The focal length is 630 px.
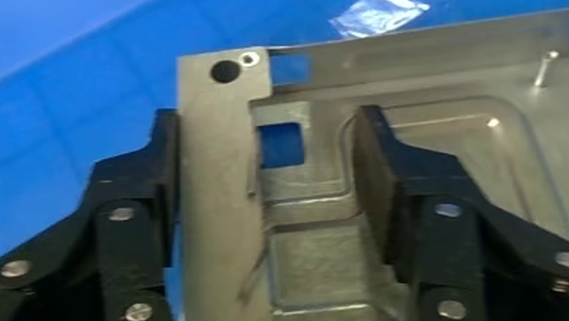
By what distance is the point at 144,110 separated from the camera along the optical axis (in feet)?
0.703

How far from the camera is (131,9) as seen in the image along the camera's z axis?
0.236m

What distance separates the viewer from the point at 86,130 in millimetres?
213

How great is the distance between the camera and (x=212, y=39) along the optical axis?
0.226m

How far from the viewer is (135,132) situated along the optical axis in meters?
0.211

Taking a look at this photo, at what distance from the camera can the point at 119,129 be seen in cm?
21.2

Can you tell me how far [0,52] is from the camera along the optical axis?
220 mm
